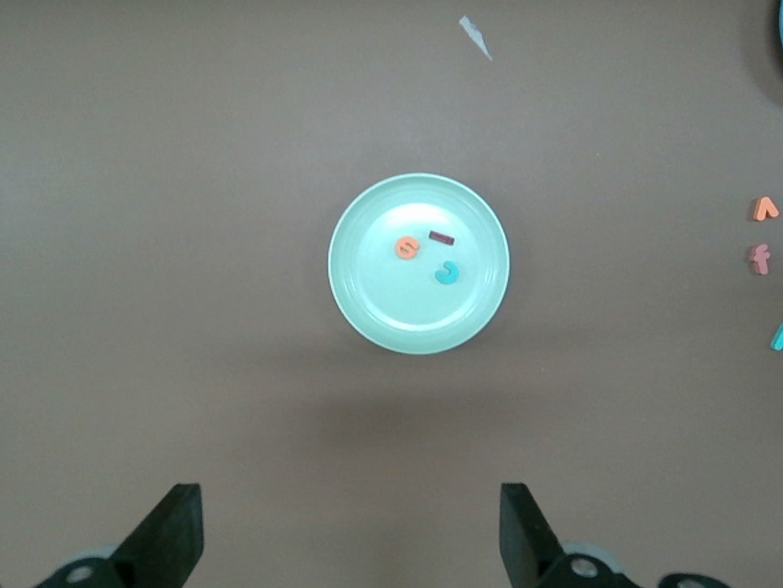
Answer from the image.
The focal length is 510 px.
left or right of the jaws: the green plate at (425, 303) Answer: right
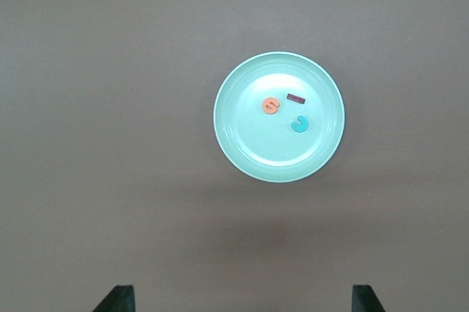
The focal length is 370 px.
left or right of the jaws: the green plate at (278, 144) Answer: right
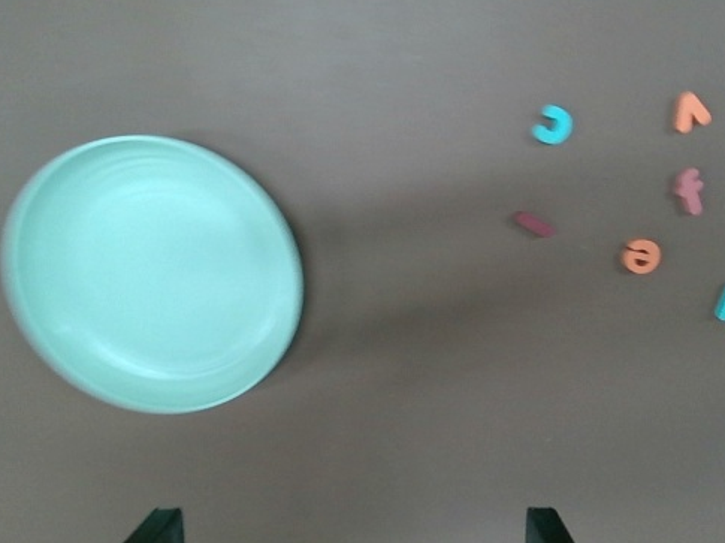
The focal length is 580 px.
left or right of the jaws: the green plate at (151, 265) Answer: left
